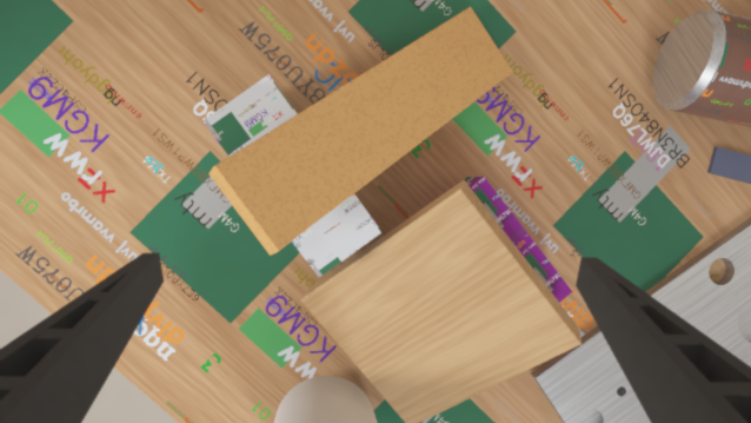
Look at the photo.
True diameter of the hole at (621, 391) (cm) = 0.7
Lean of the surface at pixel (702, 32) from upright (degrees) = 0
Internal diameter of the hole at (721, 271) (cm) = 2.1
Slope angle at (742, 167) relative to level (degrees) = 0
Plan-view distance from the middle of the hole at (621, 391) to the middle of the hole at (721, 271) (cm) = 11.6
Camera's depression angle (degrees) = 83
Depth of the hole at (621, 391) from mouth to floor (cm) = 0.7
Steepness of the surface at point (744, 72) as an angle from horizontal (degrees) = 18
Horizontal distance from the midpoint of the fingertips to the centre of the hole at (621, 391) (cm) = 24.7
